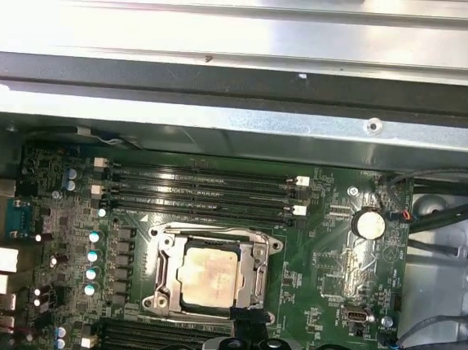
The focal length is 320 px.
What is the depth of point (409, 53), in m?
0.26
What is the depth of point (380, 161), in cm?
20.6
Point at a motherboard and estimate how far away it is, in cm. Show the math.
Position in the image: (158, 242)
Endpoints: (34, 265), (400, 290)
Span in pixels = √((400 - 34)² + (290 - 265)²) = 367 px
True span ≈ 28.7 cm
Distance = focal length · true span / span in pixels = 320 · 28.7 / 367 = 25.0 cm
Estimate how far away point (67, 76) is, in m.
0.10
